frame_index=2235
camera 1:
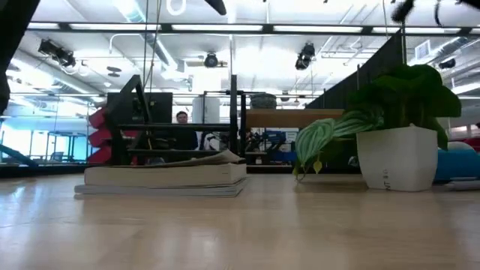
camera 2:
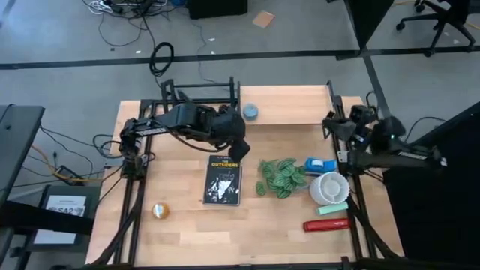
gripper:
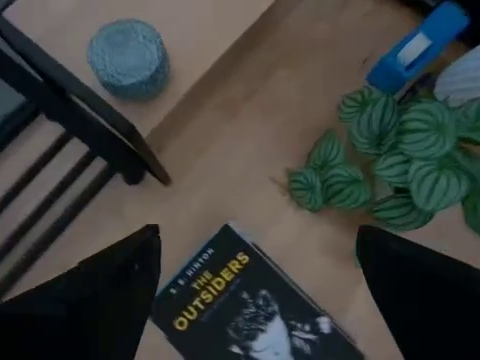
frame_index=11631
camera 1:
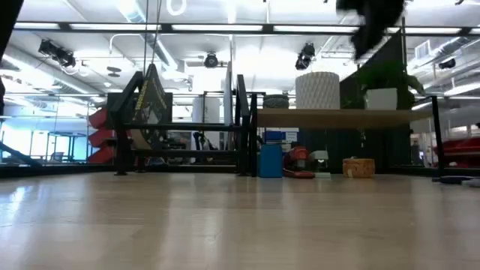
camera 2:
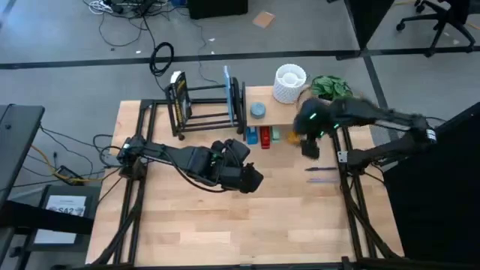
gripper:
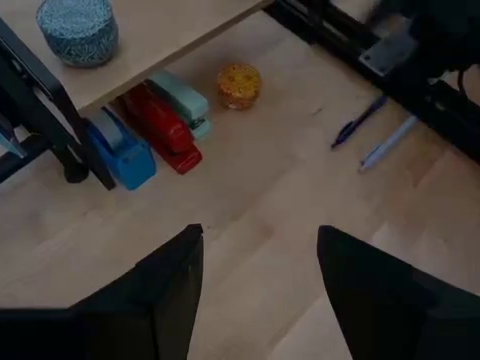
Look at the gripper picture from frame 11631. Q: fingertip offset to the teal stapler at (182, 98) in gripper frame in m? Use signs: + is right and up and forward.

(-0.072, 0.016, 0.332)

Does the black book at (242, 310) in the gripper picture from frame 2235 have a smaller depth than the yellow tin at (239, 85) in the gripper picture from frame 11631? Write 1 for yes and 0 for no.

1

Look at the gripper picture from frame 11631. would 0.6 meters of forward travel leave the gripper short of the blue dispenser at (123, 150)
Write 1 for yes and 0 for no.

0

